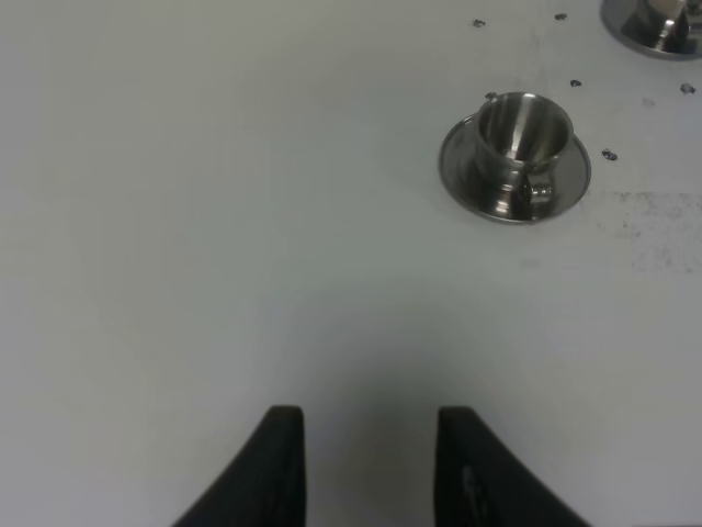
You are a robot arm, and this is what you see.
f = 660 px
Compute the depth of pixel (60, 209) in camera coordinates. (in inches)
~16.9 inches.
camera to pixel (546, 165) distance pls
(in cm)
~40.1 centimetres.
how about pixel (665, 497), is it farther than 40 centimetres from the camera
No.
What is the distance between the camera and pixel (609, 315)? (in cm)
~39.1 centimetres.
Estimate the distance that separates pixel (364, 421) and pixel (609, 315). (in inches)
~6.2 inches.
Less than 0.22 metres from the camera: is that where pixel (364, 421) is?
No.
